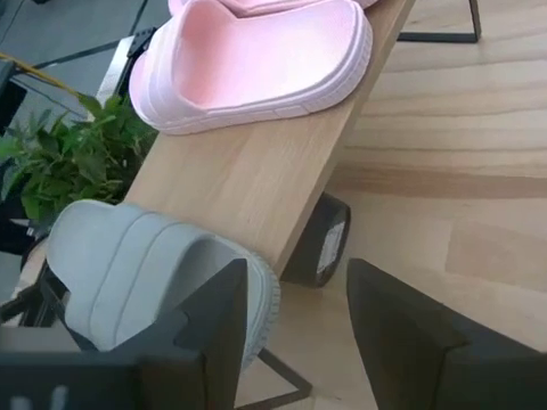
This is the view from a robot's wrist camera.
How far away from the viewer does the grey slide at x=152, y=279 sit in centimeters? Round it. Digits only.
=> 23
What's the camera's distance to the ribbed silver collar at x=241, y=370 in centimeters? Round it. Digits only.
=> ribbed silver collar not visible
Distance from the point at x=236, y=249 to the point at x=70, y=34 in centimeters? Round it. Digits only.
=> 419
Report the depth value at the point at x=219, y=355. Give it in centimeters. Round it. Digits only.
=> 7
